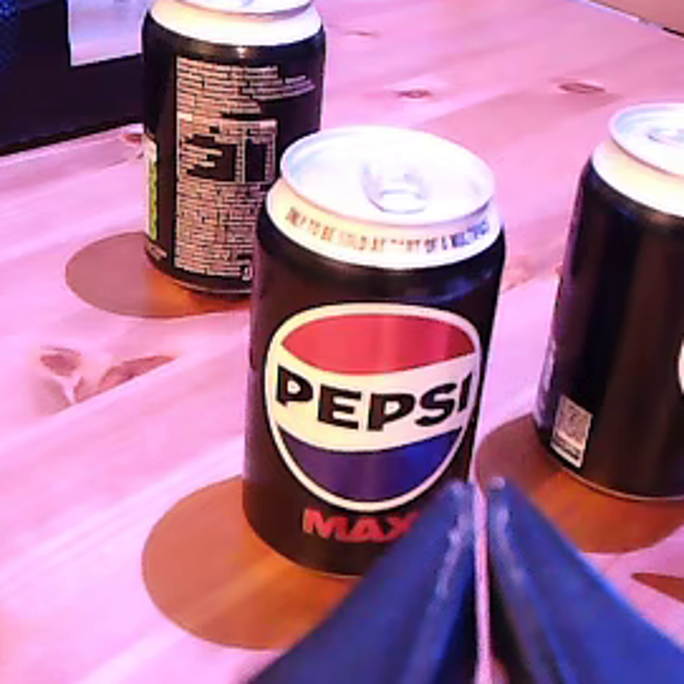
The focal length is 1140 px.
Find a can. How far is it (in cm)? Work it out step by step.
Location: (382, 228)
Endpoints: (251, 342), (485, 360)
Apparent span = √((485 − 251)² + (360 − 342)²) = 235 px
Actual span ≈ 6.0 cm
Depth = focal length × actual span / apparent span = 1140 × 6.0 / 235 = 29.1 cm
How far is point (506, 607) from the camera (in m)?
0.11
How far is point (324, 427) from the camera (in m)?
0.29
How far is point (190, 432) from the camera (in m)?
0.37
